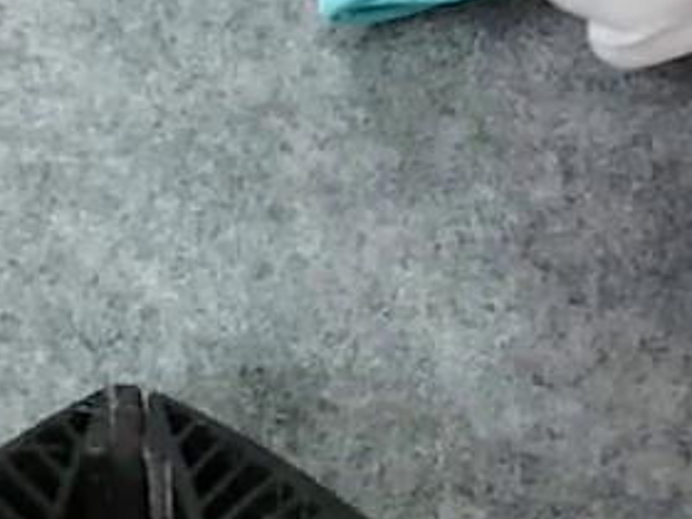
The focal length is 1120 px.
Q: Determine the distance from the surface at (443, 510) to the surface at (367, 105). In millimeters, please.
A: Somewhere around 52 mm.
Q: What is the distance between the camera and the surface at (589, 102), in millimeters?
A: Maybe 148 mm.
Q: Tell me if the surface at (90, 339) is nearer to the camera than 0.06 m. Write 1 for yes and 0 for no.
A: 0
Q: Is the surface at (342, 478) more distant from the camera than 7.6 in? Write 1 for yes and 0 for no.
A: 0
